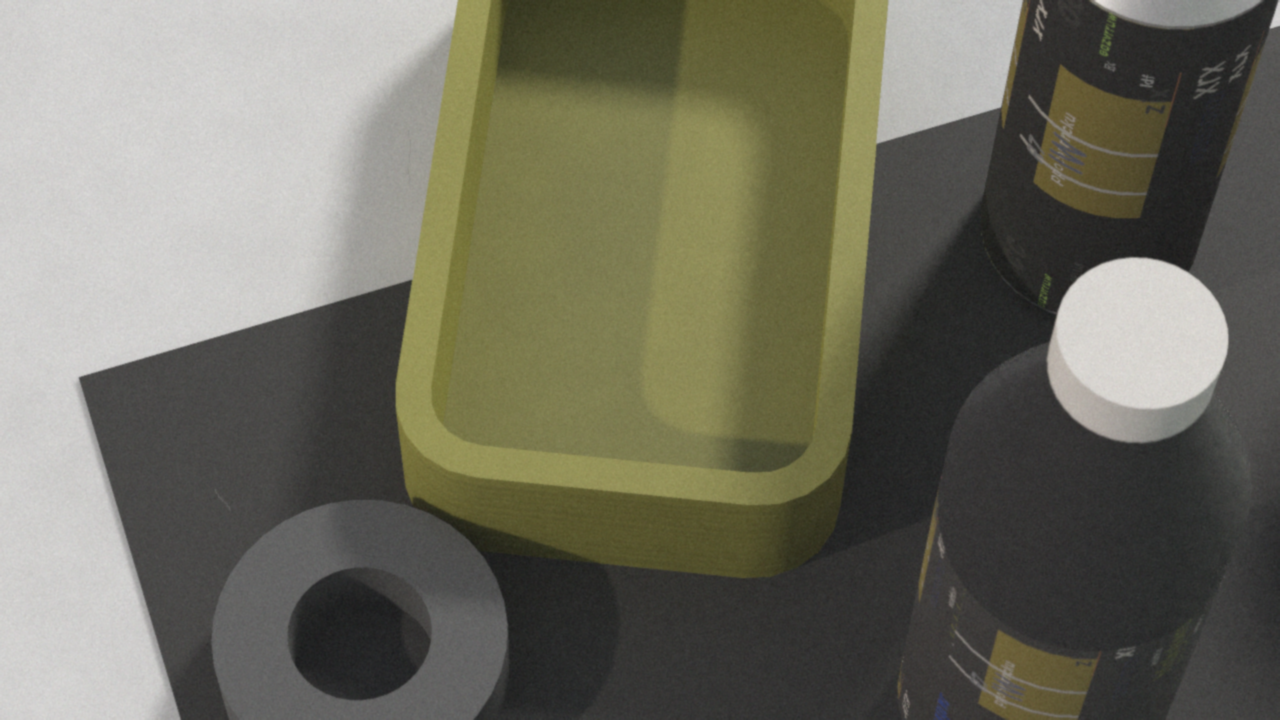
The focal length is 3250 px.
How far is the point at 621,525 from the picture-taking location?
0.730 meters

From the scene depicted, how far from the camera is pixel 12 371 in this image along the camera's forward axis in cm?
77.2

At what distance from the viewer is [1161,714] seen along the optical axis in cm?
67.7

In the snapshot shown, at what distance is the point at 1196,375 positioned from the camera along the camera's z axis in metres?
0.565

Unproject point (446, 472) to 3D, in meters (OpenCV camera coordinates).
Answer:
(-0.043, 0.025, 0.718)

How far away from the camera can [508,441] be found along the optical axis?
0.760m

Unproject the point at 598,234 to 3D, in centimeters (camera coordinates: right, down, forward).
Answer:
(-1.0, -3.0, 78.7)

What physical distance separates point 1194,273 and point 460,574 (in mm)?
197

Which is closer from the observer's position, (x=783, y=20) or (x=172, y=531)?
(x=172, y=531)

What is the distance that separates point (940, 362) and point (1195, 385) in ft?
0.696

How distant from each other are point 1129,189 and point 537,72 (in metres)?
0.163

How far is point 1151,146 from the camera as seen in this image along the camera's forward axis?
2.315ft

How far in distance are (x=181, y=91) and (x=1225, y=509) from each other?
0.317 meters

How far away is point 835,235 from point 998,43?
100mm

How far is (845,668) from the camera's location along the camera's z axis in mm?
738

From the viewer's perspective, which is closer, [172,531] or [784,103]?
[172,531]

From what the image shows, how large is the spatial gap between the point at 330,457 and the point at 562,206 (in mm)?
86

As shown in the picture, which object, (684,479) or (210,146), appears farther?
(210,146)

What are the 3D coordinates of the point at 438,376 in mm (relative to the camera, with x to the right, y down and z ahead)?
(-46, 4, 740)

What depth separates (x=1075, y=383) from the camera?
0.567 meters

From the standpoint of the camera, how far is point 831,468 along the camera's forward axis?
71.8 centimetres
